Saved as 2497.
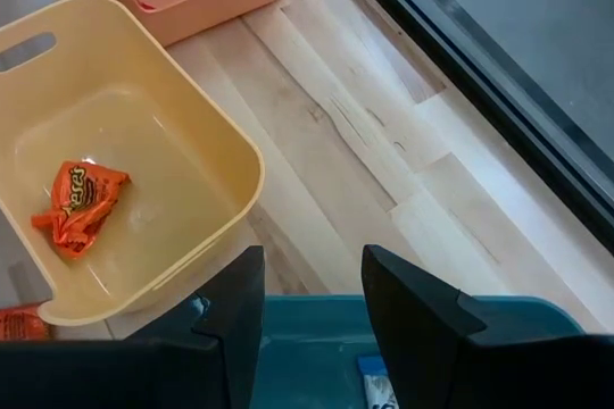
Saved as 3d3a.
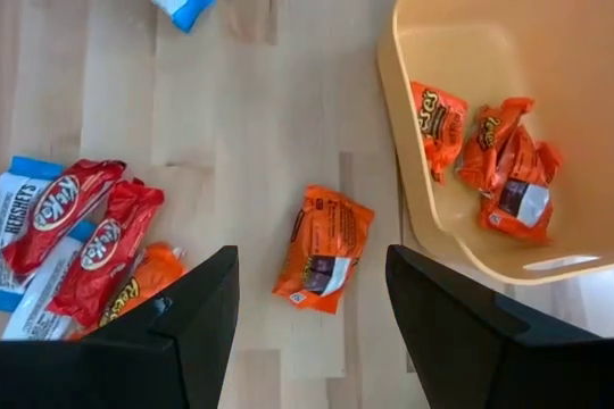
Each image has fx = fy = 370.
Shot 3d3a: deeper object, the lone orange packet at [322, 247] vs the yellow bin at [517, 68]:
yellow bin
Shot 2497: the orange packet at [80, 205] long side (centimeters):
6.4
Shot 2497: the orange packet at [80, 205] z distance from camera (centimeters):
26.0
